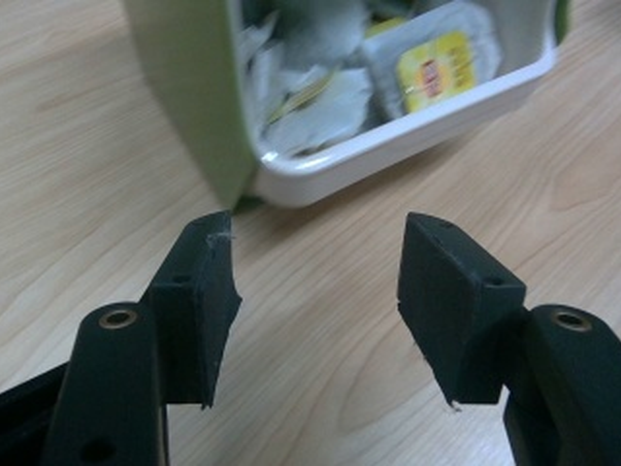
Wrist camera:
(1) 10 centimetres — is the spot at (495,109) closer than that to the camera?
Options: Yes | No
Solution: No
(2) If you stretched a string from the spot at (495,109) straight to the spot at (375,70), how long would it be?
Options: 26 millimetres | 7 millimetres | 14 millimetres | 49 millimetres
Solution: 49 millimetres
